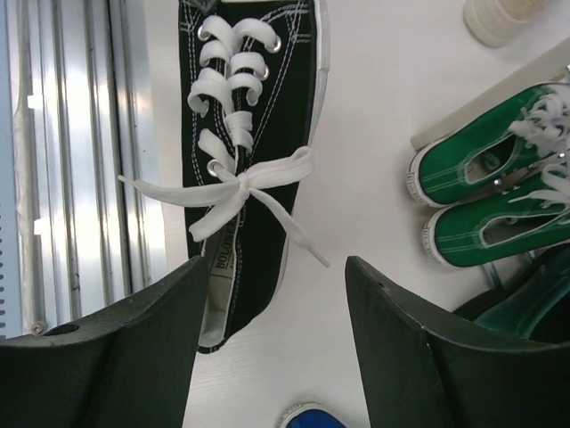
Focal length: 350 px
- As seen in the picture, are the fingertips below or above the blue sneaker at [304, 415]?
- In the picture, the fingertips are above the blue sneaker at [304, 415].
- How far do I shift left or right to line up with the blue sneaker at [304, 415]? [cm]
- About 2.2 centimetres right, I think.
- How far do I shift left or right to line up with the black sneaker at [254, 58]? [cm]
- About 1.3 centimetres left, I think.
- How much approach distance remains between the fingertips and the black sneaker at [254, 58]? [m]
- Approximately 0.109 metres.
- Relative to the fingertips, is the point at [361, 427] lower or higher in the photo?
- The point at [361, 427] is lower in the photo.
